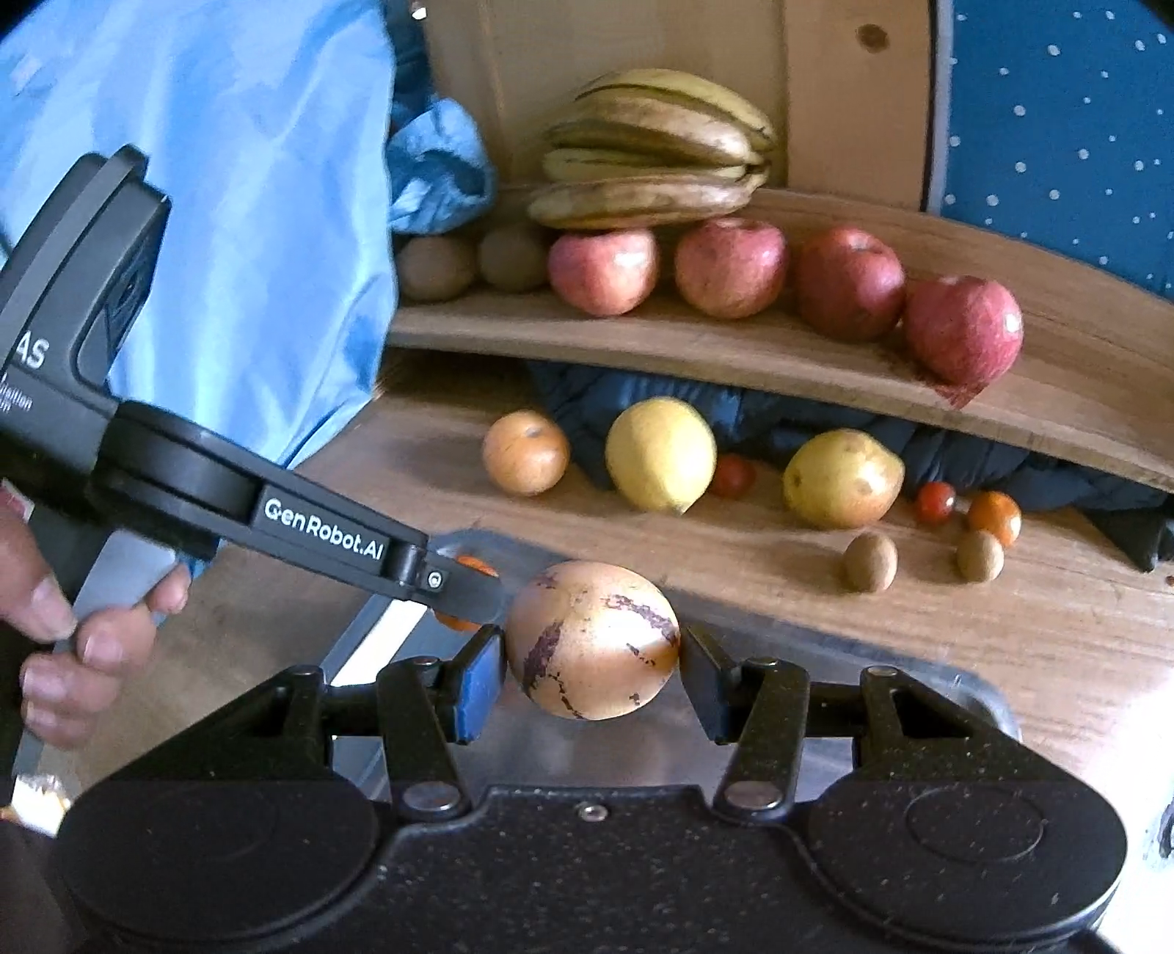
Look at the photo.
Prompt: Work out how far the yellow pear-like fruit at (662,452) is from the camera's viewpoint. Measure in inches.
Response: 10.4 in

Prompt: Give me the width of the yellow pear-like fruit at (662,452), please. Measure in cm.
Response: 5.7 cm

